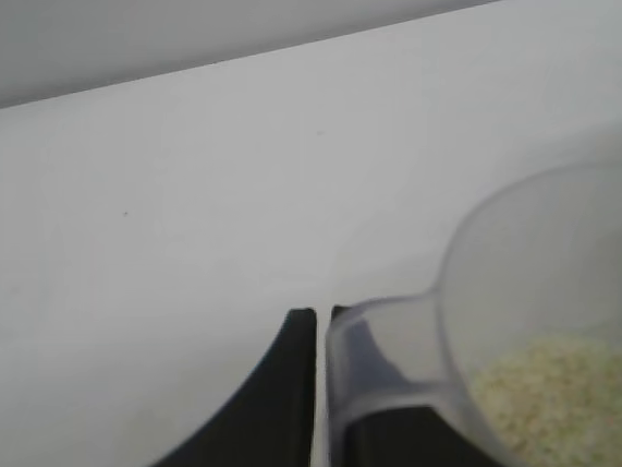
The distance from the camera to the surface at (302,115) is 27.4 cm.
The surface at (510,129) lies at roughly 25.3 cm from the camera.
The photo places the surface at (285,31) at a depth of 37.1 cm.
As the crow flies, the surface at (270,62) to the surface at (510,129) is 13.4 cm.
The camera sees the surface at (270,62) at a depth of 30.8 cm.
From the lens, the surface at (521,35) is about 29.9 cm away.
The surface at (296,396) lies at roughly 8.4 cm from the camera.
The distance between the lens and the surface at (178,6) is 33.7 cm.
